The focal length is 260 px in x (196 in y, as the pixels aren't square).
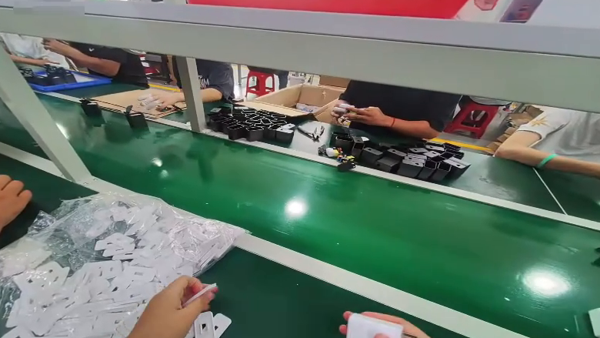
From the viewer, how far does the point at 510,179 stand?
35.01 inches

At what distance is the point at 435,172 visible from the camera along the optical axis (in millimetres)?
766

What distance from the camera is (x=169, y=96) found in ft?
3.166

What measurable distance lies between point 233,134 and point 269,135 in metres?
0.125

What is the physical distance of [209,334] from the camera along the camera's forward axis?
0.321 m

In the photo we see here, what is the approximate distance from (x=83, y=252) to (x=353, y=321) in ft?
1.538

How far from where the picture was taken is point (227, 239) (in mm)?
456

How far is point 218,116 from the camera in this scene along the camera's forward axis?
982 mm

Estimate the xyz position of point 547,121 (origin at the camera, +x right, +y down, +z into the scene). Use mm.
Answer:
(924, -234, 1044)

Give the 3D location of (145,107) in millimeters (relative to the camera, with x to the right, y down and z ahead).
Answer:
(-583, -305, 938)

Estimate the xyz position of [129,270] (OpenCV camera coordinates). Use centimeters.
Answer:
(-27.6, 21.7, 38.3)

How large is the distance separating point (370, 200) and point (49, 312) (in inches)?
25.41

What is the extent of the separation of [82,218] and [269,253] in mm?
391

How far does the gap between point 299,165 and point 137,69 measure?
5.348ft

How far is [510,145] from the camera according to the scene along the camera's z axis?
1036mm

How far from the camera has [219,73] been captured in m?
1.267

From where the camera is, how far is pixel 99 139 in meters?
1.929
